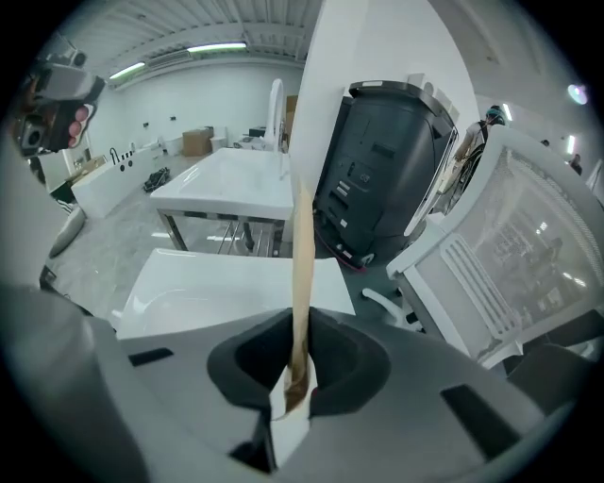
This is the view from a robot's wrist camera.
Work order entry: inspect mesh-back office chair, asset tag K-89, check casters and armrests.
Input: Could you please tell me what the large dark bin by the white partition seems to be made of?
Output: It seems to be made of plastic.
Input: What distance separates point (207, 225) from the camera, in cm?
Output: around 121.6 cm
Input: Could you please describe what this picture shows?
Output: A wide-angle view from a gripper shows a thin tan strip between its dark jaws, with white sinks or basins, a large dark bin, a mesh-backed chair and a few people in a bright workshop-like room.
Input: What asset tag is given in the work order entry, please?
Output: K-89
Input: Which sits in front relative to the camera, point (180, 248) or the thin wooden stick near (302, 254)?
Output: the thin wooden stick near (302, 254)
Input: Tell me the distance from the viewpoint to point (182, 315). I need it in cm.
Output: around 17.1 cm
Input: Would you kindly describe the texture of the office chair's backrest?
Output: A fine, see-through mesh
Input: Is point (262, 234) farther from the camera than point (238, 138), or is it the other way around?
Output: point (238, 138)
